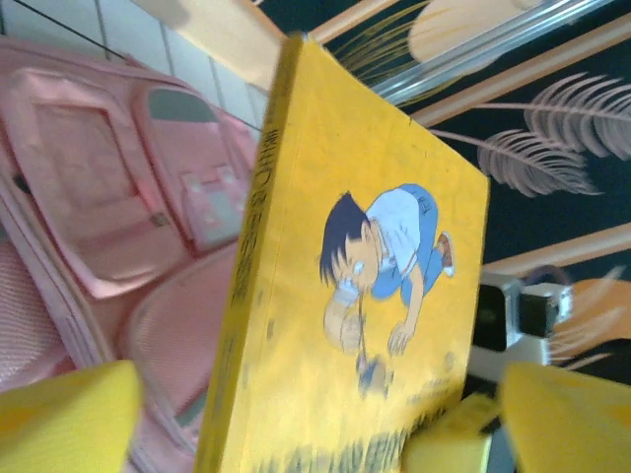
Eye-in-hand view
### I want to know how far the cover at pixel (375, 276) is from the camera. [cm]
15.7 centimeters.

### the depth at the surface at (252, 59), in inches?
Its depth is about 25.5 inches.

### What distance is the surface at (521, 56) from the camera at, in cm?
Looks like 75.2 centimeters.

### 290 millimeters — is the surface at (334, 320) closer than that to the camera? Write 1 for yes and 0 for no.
1

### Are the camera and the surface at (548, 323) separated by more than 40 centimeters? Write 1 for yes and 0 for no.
0

